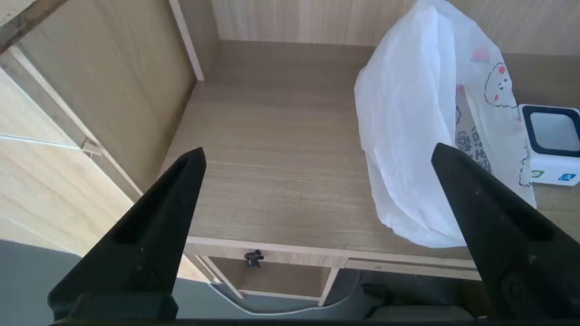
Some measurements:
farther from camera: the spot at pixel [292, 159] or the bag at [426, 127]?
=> The spot at pixel [292, 159]
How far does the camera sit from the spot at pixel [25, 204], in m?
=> Roughly 0.621 m
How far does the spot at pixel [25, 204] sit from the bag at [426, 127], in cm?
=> Roughly 75.5 cm
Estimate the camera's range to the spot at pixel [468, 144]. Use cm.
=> Roughly 47.9 cm
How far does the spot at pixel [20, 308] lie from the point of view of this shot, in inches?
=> Roughly 42.2 in
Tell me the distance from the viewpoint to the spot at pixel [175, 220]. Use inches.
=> Roughly 4.0 in
